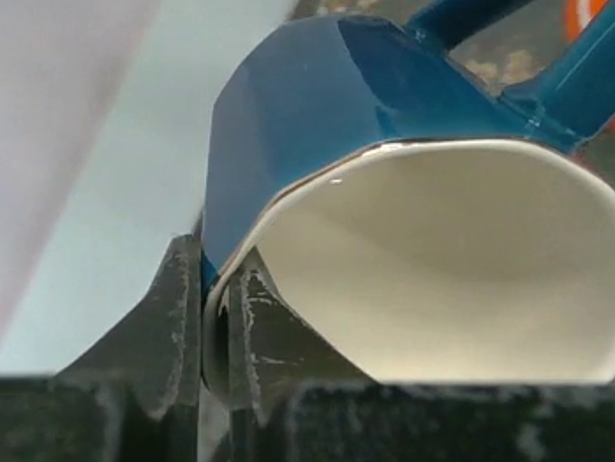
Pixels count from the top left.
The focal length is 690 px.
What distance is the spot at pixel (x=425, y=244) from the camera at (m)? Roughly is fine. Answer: 0.17 m.
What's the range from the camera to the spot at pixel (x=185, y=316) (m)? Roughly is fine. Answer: 0.10 m.
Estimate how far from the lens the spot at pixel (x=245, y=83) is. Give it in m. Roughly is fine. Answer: 0.16 m.
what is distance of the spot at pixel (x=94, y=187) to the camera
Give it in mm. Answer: 591 mm.
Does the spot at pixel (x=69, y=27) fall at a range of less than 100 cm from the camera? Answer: Yes.
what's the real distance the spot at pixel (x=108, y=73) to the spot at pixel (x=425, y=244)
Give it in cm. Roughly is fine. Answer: 49 cm.
